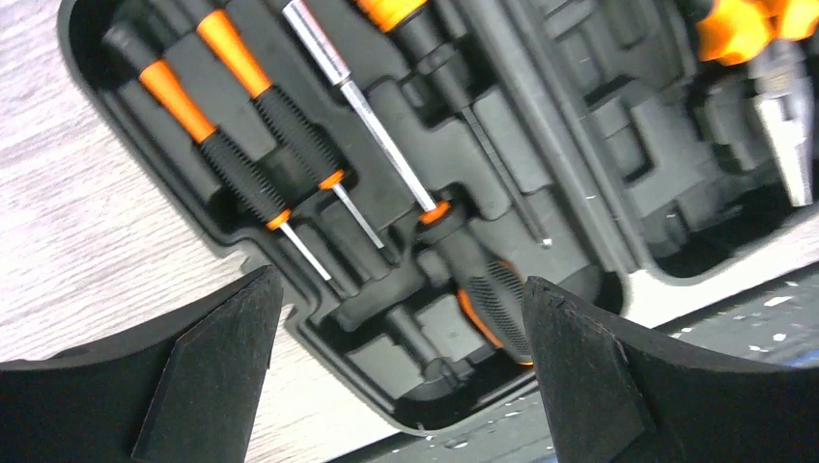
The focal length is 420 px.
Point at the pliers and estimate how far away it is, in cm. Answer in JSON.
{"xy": [751, 31], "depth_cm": 16.6}
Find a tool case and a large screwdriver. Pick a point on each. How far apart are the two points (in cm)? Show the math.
Tool case: at (630, 145), depth ≈ 19.1 cm
Large screwdriver: at (245, 180), depth ≈ 17.5 cm
Offset across the image ≈ 17.2 cm
Depth offset = 19.1 − 17.5 = 1.6 cm
Straight-line distance = √(offset across the image² + depth offset²) = √(17.2² + 1.6²) = 17.3 cm
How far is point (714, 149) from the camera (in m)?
0.20
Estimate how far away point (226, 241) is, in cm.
17.5
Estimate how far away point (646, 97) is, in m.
0.18
